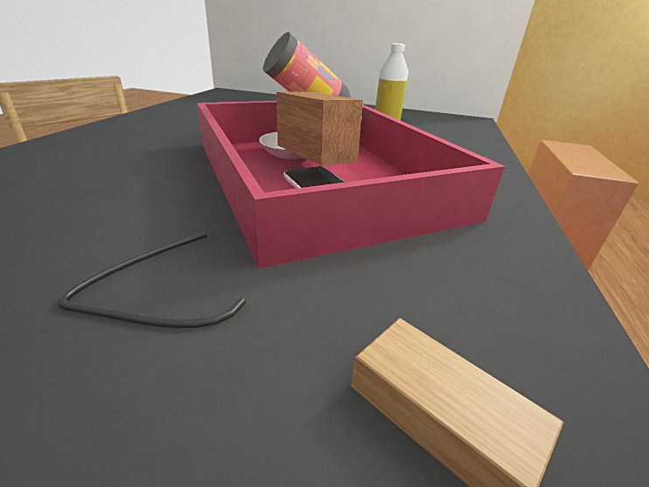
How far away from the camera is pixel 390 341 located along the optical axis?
232 millimetres

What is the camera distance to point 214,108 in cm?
60.7

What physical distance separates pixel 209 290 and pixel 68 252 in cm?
15.9

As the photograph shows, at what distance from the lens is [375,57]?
0.978 meters

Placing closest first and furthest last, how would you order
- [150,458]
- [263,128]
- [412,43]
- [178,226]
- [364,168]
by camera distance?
[150,458] < [178,226] < [364,168] < [263,128] < [412,43]

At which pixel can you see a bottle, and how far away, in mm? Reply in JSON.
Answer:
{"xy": [301, 70], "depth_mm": 541}

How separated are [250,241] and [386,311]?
15.5cm

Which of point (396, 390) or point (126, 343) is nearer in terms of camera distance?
point (396, 390)

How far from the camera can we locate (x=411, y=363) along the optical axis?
21.8 centimetres

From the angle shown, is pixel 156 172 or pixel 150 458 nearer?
pixel 150 458

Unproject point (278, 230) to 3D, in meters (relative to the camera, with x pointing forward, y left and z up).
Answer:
(0.328, 0.043, 0.012)

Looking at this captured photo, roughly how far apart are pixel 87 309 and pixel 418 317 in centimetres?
26.9

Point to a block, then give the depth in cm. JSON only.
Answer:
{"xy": [458, 412], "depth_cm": 19.2}

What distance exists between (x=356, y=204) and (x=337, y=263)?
0.062 metres

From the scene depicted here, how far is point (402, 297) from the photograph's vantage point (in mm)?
317

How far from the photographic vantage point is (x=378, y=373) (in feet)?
0.692

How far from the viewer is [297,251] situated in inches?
13.80

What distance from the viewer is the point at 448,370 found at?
216 millimetres

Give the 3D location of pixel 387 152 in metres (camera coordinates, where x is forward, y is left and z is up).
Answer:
(0.604, -0.110, 0.158)
